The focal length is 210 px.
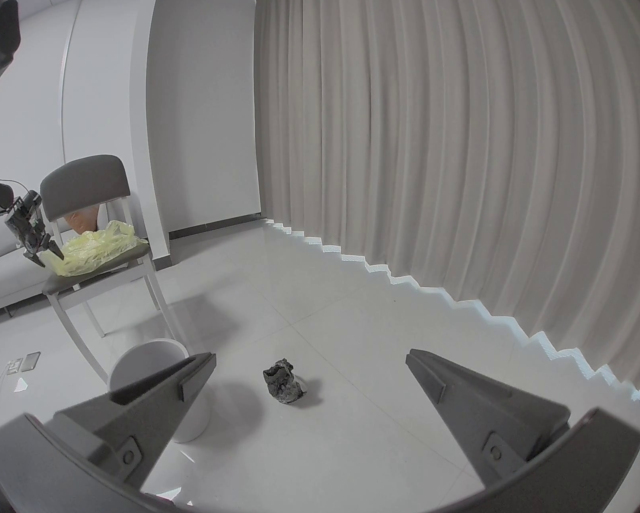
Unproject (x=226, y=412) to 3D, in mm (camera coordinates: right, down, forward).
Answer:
(-276, 473, 498)

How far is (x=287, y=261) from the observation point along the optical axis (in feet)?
4.724

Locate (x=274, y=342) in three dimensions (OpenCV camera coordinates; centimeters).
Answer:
(-17.9, 34.3, 78.1)

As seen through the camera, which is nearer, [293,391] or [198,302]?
[293,391]

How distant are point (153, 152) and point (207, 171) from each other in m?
0.585

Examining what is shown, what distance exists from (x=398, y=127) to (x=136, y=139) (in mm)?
1627

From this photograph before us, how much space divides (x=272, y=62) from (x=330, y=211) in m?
1.593

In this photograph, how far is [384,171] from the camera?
3.582 feet

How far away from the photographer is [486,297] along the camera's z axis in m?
0.822

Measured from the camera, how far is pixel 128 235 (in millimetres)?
514

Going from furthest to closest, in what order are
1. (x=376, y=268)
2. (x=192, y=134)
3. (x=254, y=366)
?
(x=192, y=134) → (x=376, y=268) → (x=254, y=366)

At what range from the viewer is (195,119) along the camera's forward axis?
1.618 m

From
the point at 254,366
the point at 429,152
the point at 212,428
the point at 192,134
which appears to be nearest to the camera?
the point at 212,428

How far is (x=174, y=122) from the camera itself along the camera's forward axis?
150.4 centimetres

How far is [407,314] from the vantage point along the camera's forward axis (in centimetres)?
91.7

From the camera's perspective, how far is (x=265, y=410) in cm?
52.1

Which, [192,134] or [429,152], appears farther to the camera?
[192,134]

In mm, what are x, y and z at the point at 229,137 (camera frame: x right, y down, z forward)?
(-965, -1277, 1906)

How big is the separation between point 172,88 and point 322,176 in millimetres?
1747

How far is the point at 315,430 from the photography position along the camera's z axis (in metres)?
0.472

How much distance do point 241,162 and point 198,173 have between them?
0.488 meters

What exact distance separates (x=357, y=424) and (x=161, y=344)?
59.2 centimetres

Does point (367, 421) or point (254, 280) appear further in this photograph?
point (254, 280)
